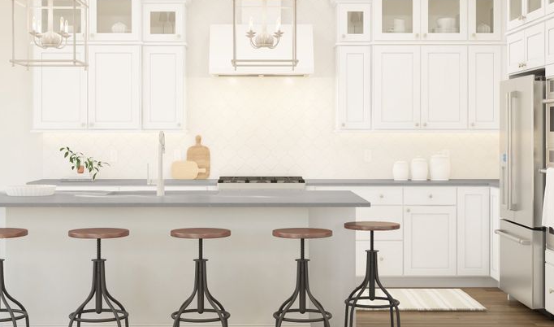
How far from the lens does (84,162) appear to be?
23.6 ft

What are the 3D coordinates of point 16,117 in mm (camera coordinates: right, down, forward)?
(-2615, -460, 7167)

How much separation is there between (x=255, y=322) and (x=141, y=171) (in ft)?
9.11

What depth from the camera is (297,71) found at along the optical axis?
6823 millimetres

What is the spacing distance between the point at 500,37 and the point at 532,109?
1704 millimetres

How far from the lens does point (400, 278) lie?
22.3ft

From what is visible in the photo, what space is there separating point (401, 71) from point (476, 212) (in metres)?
1.49

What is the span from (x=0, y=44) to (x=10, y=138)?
950 millimetres

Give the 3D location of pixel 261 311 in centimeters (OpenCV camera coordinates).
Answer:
(-10, 100, 496)

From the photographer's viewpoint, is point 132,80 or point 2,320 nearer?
point 2,320

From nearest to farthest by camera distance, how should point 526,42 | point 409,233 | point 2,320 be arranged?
point 2,320 < point 526,42 < point 409,233

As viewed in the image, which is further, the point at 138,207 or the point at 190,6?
the point at 190,6

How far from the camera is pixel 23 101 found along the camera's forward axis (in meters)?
7.14

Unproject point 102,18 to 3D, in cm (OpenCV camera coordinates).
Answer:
(-166, -138, 679)

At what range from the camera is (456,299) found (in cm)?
618

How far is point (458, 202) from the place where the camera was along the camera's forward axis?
6.74m

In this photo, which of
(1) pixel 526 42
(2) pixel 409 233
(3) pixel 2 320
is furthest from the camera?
(2) pixel 409 233

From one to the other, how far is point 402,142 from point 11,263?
158 inches

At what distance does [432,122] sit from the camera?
22.9 ft

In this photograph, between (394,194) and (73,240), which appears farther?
(394,194)

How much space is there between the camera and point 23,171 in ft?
23.6

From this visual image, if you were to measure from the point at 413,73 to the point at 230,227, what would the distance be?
2869 mm

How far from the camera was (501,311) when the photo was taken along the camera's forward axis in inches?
229
